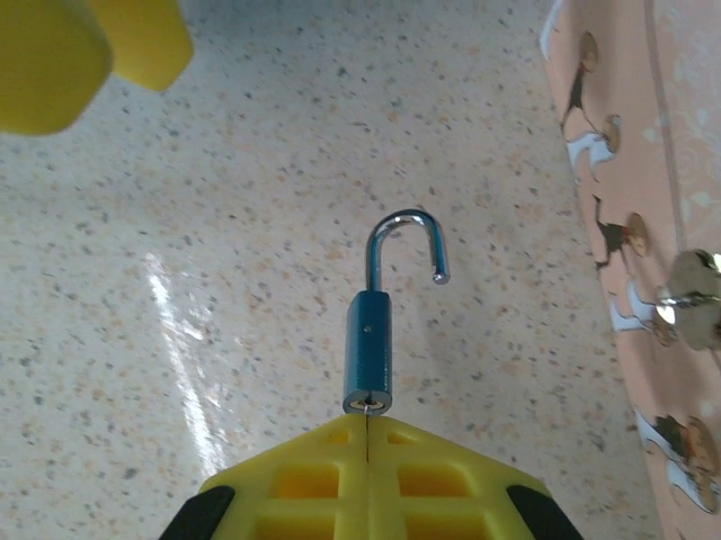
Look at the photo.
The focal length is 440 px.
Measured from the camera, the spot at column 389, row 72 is 178 millimeters away.
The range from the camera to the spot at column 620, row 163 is 127 millimeters.
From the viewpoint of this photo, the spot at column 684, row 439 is 117 millimeters away.
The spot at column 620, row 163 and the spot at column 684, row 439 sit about 78 millimeters from each other.
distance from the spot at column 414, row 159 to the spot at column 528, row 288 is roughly 65 millimeters
